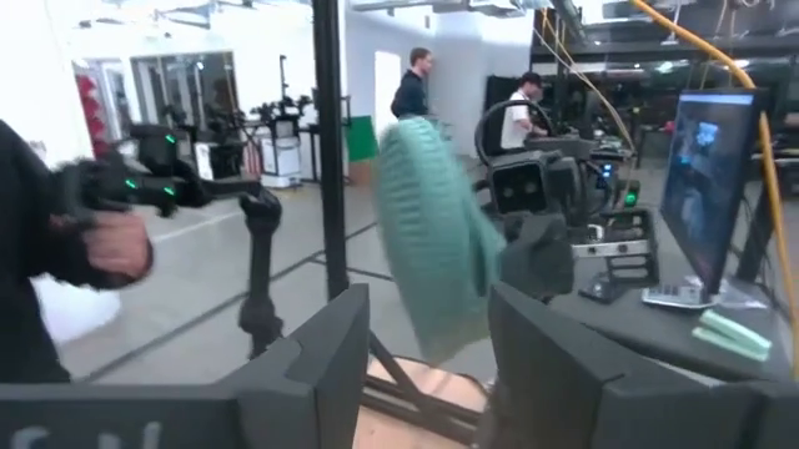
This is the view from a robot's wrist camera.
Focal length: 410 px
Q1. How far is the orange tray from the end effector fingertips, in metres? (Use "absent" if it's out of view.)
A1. absent

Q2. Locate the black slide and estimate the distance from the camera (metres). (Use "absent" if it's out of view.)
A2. absent

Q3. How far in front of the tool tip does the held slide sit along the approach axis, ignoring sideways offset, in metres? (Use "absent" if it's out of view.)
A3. about 0.123 m

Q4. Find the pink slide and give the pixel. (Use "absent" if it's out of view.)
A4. absent

